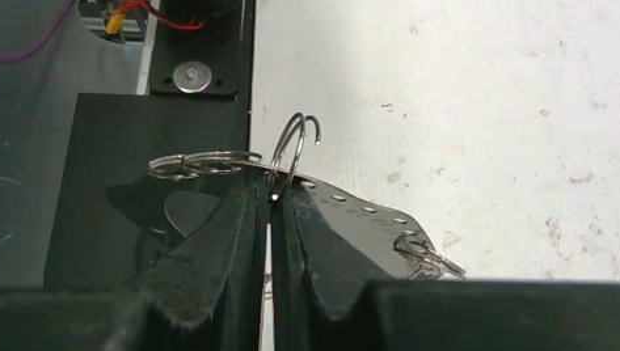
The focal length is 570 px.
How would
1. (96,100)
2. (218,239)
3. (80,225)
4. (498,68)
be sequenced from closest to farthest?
1. (218,239)
2. (80,225)
3. (96,100)
4. (498,68)

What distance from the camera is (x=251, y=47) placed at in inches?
18.43

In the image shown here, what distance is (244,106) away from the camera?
0.441 metres

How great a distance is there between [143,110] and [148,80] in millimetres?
28

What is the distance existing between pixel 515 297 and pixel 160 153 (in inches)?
15.77

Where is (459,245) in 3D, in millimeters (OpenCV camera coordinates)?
(106, 49, 417)

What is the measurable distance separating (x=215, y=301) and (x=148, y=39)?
0.419m

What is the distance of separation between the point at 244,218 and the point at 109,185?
0.315 m

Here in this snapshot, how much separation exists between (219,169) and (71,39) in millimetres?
170

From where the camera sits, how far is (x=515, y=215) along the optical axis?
43.2 centimetres

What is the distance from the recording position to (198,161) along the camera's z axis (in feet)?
1.349

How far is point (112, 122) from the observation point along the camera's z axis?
1.377 ft

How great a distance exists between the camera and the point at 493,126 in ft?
1.508

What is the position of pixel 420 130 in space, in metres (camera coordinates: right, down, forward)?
(0.086, -0.036, 0.451)

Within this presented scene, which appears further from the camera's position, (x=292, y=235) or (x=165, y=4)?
(x=165, y=4)

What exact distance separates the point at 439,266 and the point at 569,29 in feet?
0.858

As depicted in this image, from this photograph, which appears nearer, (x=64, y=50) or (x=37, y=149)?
(x=37, y=149)

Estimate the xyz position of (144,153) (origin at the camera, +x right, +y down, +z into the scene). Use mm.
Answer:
(-122, -16, 413)

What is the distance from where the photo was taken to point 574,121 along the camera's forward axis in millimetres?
471

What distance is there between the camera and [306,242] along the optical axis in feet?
0.328

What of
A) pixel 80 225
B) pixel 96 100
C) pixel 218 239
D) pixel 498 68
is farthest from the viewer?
pixel 498 68

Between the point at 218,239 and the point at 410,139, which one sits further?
the point at 410,139

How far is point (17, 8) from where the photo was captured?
454 millimetres
